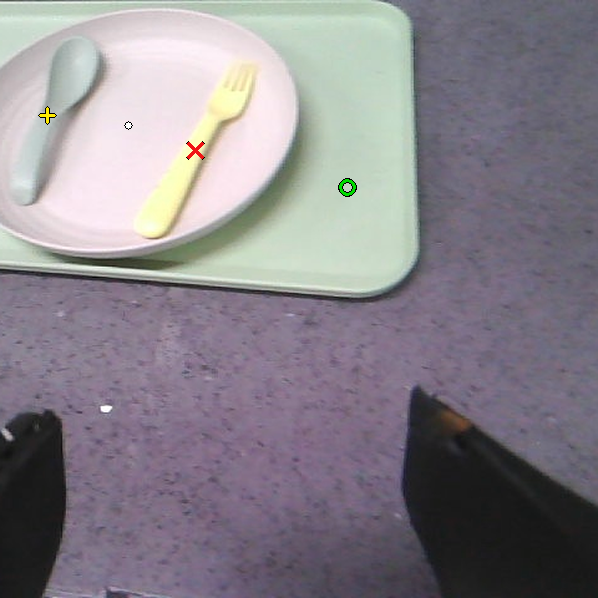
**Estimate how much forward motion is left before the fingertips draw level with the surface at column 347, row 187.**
28.3 cm

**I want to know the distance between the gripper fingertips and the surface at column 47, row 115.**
38.8 cm

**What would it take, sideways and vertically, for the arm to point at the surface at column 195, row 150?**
2.1 cm to the left; 1.2 cm up

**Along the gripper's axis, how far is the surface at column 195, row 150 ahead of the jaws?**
31.5 cm

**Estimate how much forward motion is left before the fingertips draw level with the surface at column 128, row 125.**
35.2 cm

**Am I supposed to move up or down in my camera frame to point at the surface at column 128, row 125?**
up

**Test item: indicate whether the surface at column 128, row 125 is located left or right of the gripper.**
left

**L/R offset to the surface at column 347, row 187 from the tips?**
7.5 cm to the right

